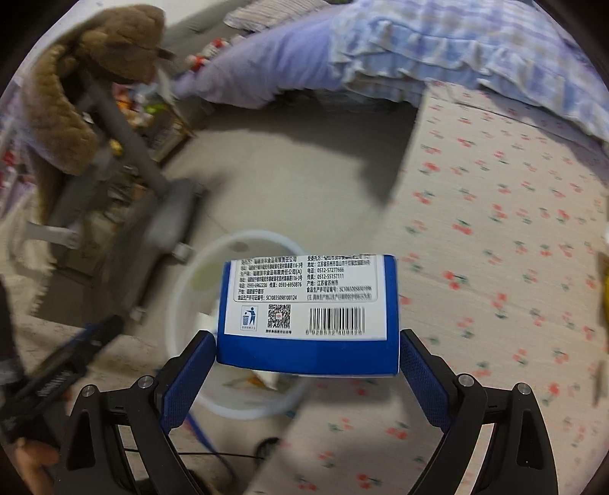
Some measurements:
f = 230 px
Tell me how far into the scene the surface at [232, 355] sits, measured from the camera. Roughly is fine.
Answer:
0.11 metres from the camera.
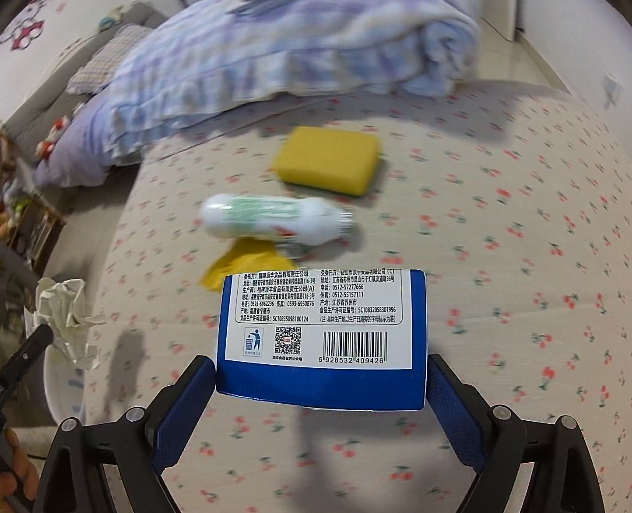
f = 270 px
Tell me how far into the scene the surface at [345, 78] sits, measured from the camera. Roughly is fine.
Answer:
0.25 metres from the camera.
